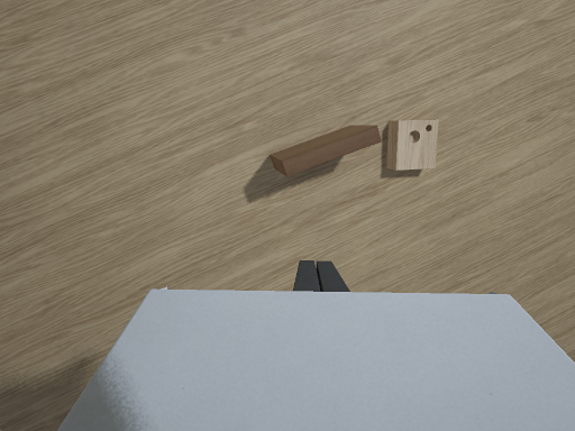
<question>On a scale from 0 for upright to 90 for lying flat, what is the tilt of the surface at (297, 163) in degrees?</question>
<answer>89 degrees.</answer>
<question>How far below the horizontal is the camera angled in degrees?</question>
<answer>71 degrees.</answer>
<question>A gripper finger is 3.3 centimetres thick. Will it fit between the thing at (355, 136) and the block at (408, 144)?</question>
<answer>Yes.</answer>
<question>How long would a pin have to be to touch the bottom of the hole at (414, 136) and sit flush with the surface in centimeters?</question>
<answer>1.2 centimetres.</answer>
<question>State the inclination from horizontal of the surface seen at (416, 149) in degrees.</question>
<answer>0 degrees.</answer>
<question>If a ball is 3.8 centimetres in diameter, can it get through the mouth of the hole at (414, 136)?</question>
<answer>No.</answer>
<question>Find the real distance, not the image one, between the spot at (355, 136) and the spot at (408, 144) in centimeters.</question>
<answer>12.6 centimetres.</answer>
